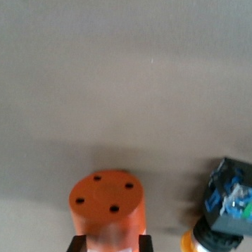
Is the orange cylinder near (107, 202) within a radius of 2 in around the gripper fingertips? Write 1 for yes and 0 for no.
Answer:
1
